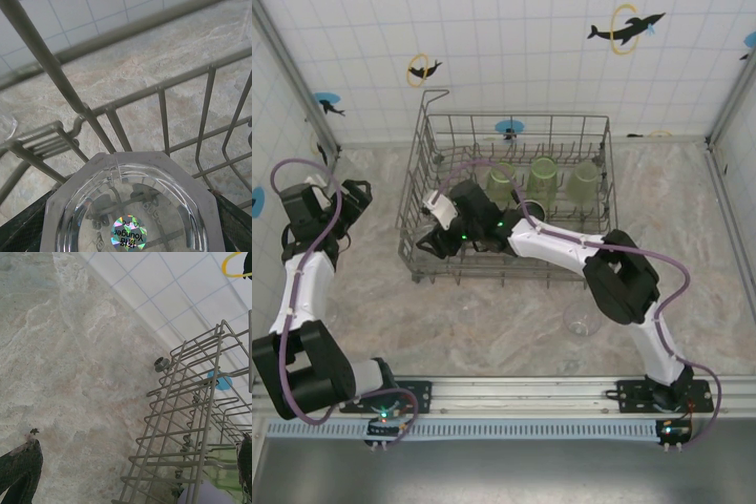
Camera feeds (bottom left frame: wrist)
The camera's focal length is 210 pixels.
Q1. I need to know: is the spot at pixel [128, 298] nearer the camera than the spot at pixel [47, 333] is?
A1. No.

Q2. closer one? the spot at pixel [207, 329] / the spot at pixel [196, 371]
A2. spot at pixel [207, 329]

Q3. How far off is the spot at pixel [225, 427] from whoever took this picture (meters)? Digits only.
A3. 0.490

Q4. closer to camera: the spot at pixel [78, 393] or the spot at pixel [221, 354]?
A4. spot at pixel [78, 393]

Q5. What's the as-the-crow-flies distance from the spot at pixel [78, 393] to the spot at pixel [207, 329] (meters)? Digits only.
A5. 0.338

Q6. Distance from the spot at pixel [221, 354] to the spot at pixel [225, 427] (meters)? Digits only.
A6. 0.180

